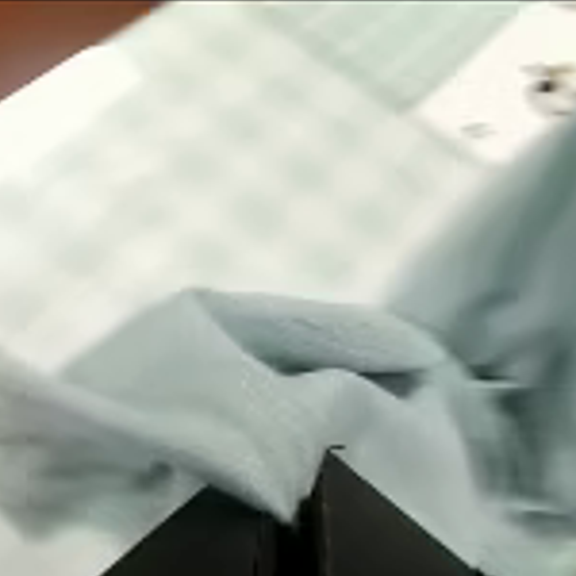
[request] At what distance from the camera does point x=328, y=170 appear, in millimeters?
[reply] 900 millimeters
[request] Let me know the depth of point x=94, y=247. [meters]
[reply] 0.781 meters
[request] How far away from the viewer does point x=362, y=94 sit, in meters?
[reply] 0.973 meters
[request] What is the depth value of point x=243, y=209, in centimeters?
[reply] 84.7 centimeters
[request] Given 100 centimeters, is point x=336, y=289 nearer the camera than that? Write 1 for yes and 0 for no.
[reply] 1
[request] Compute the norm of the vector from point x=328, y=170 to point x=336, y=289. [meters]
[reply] 0.139 meters
